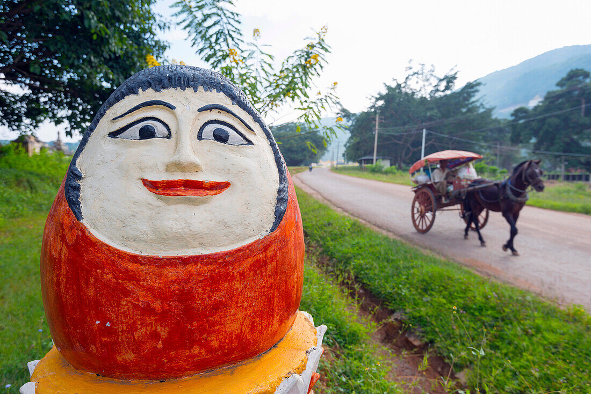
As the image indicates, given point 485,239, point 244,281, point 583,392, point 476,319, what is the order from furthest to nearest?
point 485,239 → point 476,319 → point 583,392 → point 244,281

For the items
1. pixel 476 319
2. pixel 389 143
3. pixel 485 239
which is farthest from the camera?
pixel 389 143

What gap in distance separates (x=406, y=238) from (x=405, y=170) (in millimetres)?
23322

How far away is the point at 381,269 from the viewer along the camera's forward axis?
407cm

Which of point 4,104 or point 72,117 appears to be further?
point 4,104

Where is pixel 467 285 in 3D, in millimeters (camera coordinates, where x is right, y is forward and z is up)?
(1860, 3352, -958)

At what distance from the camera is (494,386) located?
231 cm

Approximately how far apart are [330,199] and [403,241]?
4998 millimetres

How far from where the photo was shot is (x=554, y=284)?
3.85 metres

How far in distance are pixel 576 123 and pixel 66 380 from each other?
26.4 meters

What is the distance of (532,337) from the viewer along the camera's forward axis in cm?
258

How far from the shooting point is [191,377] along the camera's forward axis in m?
1.23

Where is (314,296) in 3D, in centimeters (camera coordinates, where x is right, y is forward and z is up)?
(19, 312, -100)

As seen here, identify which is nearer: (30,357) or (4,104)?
(30,357)

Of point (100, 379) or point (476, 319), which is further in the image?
point (476, 319)

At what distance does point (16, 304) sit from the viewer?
2.88 meters

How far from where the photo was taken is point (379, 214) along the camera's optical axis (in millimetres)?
8227

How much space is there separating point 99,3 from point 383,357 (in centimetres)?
506

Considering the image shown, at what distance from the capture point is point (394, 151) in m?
31.0

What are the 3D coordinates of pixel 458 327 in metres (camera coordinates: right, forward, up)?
(1.52, 2.88, -1.21)

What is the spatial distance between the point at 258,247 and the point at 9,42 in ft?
19.5

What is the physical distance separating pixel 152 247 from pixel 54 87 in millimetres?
5732

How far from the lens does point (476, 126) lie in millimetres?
26688
